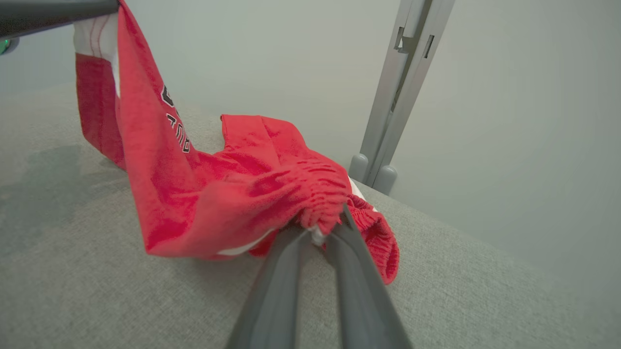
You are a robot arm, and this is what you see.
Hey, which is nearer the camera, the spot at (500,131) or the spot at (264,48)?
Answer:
the spot at (500,131)
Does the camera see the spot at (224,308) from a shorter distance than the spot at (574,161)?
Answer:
yes
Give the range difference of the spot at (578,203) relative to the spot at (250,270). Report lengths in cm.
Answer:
~21.3 centimetres
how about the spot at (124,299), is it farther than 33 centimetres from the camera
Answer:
no
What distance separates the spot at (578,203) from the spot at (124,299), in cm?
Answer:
~61.1 centimetres
